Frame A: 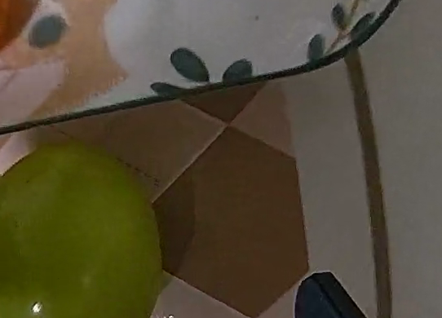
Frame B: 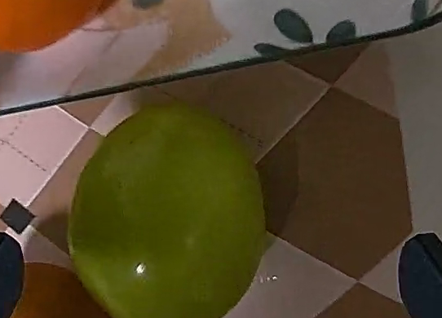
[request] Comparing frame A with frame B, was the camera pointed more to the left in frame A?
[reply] No.
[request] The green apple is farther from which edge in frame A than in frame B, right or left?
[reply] Right.
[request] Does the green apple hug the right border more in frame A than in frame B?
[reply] No.
